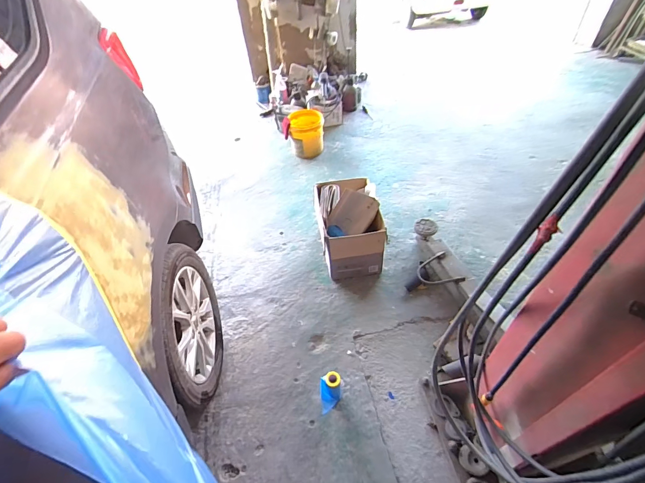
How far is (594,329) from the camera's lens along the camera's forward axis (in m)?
0.628

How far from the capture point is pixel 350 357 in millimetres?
1497

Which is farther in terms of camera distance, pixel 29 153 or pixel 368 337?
pixel 368 337

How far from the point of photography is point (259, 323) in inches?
64.87

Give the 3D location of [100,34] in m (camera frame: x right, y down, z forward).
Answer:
(-0.713, -0.666, 1.102)

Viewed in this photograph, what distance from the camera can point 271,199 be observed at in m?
2.300

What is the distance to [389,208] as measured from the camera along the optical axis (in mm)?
2145

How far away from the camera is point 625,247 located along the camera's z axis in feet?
1.776

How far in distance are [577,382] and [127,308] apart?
988mm

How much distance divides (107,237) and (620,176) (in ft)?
3.125

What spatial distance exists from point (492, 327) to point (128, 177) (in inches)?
45.02

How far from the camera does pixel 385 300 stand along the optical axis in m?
1.657

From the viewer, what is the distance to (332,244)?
5.213 feet

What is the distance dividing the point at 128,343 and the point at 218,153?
216.9 centimetres

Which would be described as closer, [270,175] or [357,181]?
[357,181]

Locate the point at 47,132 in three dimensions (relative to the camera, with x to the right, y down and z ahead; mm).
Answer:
(-571, -227, 712)

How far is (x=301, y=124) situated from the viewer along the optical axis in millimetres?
2497

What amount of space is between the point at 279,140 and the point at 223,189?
2.083 ft

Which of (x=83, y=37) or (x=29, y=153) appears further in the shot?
(x=83, y=37)

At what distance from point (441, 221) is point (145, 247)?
5.533 ft

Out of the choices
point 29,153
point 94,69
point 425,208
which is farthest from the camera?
point 425,208

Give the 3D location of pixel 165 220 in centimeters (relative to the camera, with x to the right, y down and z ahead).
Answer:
(-50.3, -6.7, 109.7)

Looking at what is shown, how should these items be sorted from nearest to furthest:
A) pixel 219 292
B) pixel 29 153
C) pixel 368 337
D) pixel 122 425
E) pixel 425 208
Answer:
1. pixel 122 425
2. pixel 29 153
3. pixel 368 337
4. pixel 219 292
5. pixel 425 208
